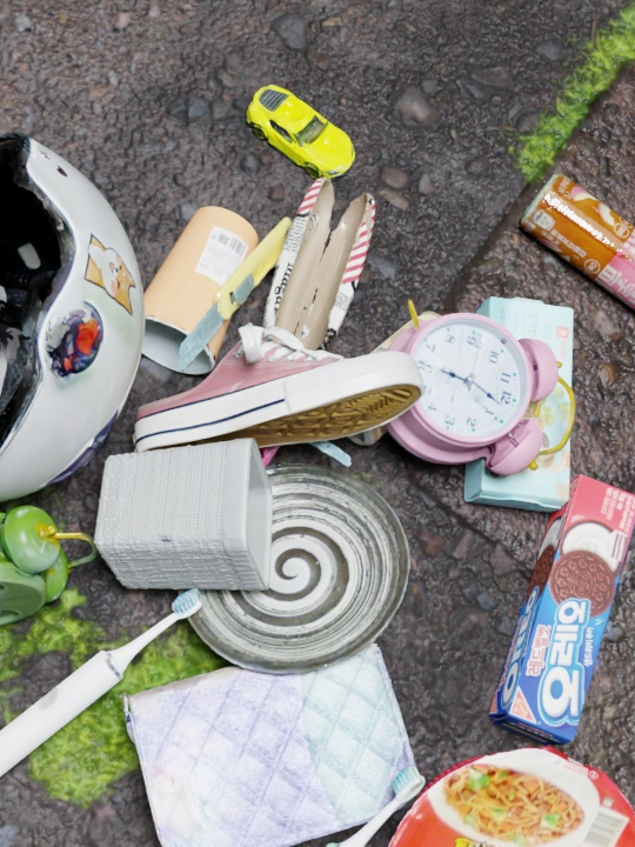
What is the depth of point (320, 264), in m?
0.860
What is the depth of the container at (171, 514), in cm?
79.7
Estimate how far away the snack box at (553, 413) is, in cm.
90.2
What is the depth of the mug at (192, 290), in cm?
87.5
